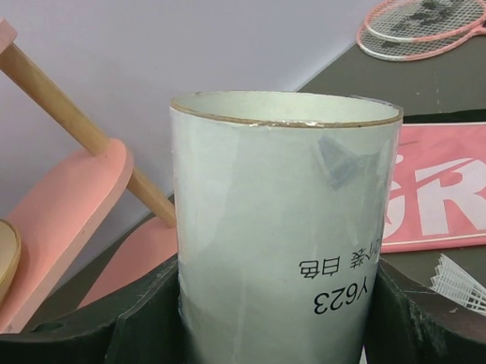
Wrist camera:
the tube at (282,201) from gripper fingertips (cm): 7.4
